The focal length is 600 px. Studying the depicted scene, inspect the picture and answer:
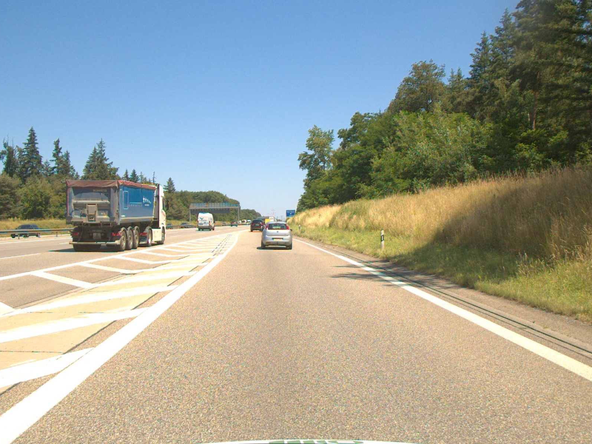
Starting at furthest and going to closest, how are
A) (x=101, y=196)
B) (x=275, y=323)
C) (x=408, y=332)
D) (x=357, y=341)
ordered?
(x=101, y=196) → (x=275, y=323) → (x=408, y=332) → (x=357, y=341)

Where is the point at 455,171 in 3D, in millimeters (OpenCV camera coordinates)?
(13381, -4012, 50392)

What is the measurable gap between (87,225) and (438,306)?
20.3 m

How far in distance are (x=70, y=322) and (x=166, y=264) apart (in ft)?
39.9

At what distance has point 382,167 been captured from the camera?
2193 inches

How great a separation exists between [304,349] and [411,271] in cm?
1196

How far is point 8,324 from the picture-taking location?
886 centimetres

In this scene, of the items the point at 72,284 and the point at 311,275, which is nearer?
the point at 72,284

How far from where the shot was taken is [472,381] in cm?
591

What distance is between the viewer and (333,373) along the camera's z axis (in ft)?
20.1

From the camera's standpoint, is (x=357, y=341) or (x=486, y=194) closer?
(x=357, y=341)

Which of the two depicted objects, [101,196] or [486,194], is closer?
[486,194]

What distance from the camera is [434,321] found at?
9.30 metres

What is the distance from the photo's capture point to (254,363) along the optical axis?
6596 mm

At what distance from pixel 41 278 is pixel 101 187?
11.5 meters

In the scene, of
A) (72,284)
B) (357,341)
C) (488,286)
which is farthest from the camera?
(72,284)

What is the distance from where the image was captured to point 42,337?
25.9ft

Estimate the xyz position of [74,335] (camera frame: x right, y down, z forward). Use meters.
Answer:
(-3.00, 1.47, 8.03)

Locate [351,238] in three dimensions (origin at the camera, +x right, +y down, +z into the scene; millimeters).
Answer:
(3345, 929, 36348)

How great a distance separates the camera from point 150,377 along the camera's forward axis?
592cm

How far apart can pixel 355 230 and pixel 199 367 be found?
35988 millimetres

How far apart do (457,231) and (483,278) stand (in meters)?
7.60

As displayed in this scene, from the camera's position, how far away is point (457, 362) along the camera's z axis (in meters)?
6.55
